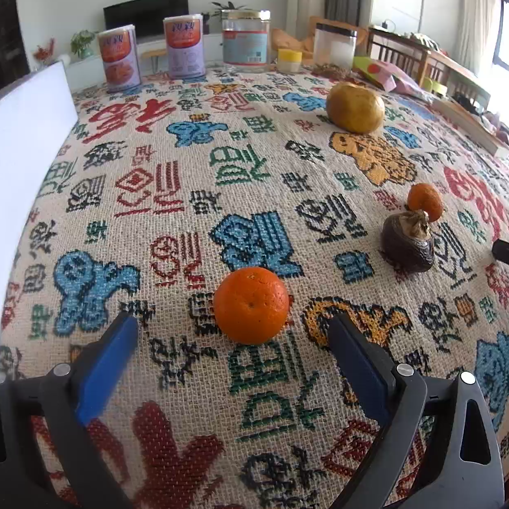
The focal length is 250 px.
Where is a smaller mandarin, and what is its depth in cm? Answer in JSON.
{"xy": [425, 201], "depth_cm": 14.4}
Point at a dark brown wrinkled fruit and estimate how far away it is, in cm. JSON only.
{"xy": [406, 244], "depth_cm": 11.7}
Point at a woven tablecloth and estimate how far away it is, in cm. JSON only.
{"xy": [254, 157], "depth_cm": 19.8}
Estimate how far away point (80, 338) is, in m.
0.109
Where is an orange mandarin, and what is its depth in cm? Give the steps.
Location: (250, 304)
Edge pixels: (251, 267), (251, 344)
Size in pixels = 344 - 267 = 77 px
Actual size: about 3.2 cm
Distance from the camera = focal length * actual size / size in pixels = 250 * 3.2 / 77 = 10.4 cm
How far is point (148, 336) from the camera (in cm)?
11.1
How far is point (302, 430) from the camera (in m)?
0.084
